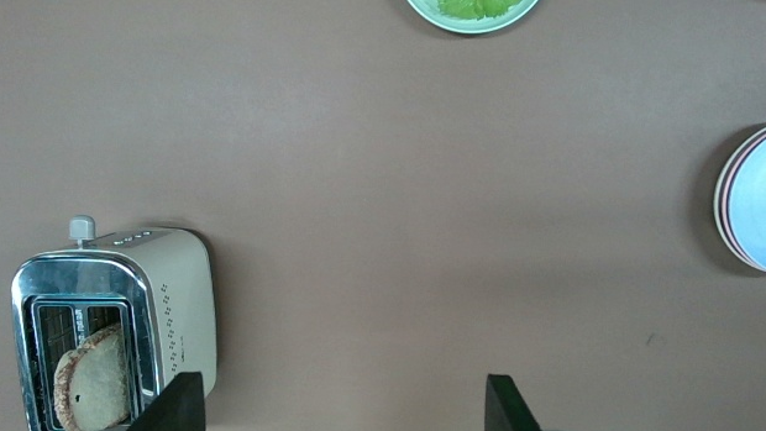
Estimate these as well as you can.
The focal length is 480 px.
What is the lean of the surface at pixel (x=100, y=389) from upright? ~16°
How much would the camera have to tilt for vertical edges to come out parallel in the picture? ~82°
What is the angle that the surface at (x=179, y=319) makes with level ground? ~90°
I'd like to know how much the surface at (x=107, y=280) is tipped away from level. ~1°
